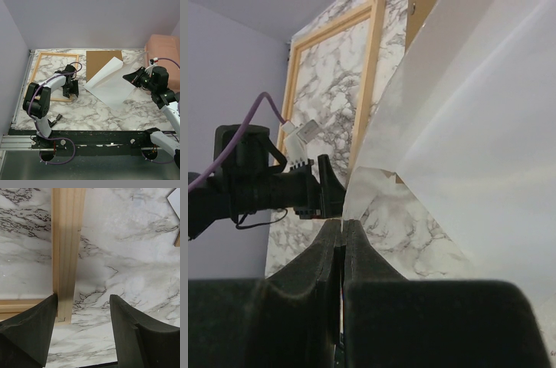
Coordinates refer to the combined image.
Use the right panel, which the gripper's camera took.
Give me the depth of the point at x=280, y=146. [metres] 0.811 metres, roughly.
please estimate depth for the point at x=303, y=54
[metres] About 0.789 metres from the camera.
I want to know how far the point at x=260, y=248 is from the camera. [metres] About 0.852 metres.
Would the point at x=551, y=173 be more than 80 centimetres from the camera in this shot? No
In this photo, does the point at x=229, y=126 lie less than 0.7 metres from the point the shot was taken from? Yes
